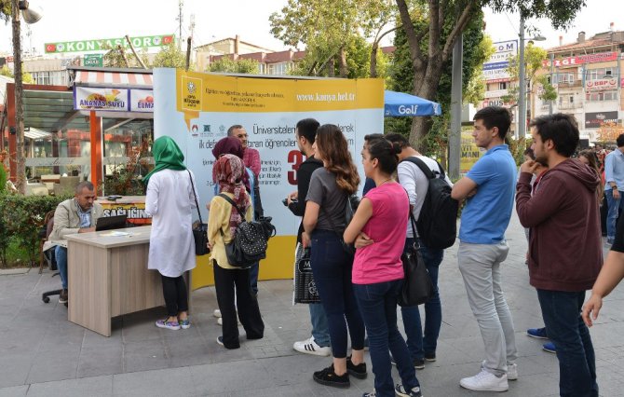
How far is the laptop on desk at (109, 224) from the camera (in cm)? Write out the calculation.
Endpoints: (96, 224), (126, 221)
Physical span ≈ 31.0 cm
Span in pixels = √((126 − 96)² + (224 − 221)²) = 30 px
Focal length ≈ 580 px
Distance from the camera = focal length × physical span ÷ span in pixels = 580 × 31.0 ÷ 30 = 599.3 cm
